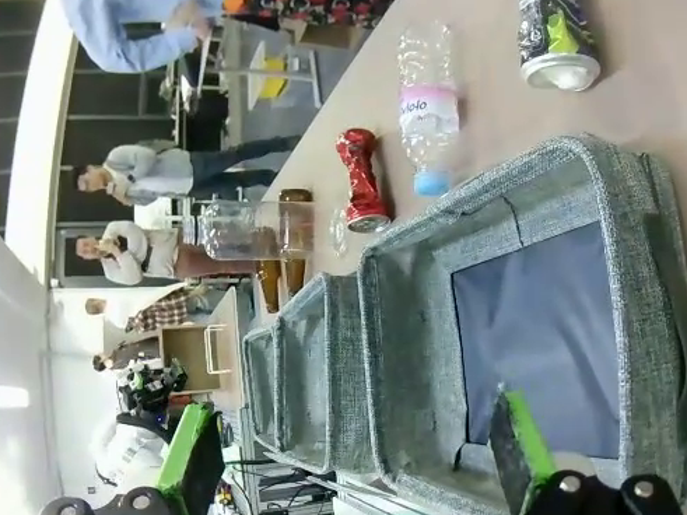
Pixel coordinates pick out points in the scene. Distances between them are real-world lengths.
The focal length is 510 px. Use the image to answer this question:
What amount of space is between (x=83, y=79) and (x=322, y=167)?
5.13 metres

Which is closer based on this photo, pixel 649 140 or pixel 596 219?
pixel 649 140

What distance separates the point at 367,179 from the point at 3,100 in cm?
507.7

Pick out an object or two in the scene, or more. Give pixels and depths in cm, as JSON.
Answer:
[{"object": "dark can", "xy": [549, 13], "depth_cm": 28.9}, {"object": "red can", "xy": [363, 177], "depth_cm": 59.5}]

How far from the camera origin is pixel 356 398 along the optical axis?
0.50m

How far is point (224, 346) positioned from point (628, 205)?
8.094 feet

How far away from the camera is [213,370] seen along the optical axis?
2672 millimetres

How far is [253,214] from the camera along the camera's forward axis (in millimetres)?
835

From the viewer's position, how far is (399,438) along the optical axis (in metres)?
0.46

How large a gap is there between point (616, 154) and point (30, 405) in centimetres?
510.0

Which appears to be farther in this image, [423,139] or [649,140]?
[423,139]

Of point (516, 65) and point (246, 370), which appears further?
point (246, 370)

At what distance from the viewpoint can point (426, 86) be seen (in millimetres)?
440

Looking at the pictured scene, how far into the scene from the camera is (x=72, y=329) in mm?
4977

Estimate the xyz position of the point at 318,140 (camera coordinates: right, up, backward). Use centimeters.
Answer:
(-4.2, 19.5, -83.4)

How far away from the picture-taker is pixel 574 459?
0.31 m

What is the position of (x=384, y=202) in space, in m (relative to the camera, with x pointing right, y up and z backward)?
(0.049, 0.067, -0.618)

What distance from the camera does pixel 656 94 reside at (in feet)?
0.85
